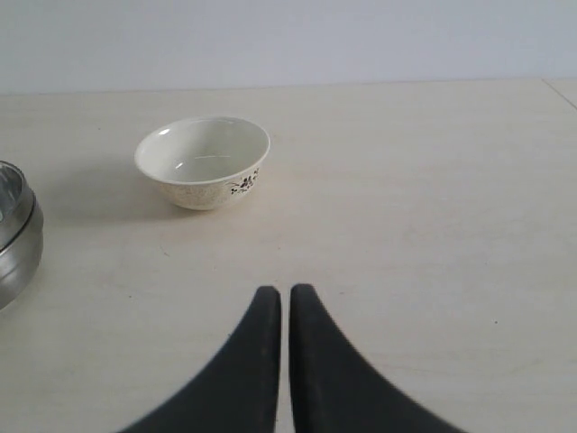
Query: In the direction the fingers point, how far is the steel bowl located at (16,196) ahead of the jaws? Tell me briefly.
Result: 20.2 centimetres.
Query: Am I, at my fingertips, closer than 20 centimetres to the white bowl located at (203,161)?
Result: no
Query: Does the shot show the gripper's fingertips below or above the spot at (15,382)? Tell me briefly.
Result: In the shot, the gripper's fingertips are above the spot at (15,382).
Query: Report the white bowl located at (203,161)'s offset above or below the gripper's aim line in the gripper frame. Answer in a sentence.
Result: Go 5.6 centimetres down.
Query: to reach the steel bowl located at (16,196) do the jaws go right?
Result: no
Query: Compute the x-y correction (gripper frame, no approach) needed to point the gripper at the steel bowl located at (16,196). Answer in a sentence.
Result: Go 19.1 centimetres left and 3.9 centimetres down.
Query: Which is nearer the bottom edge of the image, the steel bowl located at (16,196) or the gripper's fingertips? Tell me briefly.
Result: The gripper's fingertips are closer to the bottom edge than the steel bowl located at (16,196).
